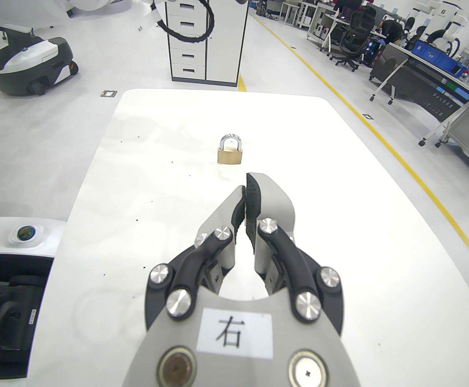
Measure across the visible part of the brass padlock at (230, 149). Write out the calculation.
Actual size ~ 4.2 cm
Edge pixels: (218, 149), (242, 149)
Size in the image = 242 - 218 = 24 px
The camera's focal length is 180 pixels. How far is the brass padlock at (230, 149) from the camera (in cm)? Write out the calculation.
Depth = focal length * actual size / size in the image = 180 * 4.2 / 24 = 31.5 cm
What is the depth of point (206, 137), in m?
0.380
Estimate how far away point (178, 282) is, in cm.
6.6
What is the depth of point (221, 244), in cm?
8.1
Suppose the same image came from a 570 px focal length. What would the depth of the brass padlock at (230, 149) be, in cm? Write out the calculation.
Depth = focal length * actual size / size in the image = 570 * 4.2 / 24 = 99.8 cm
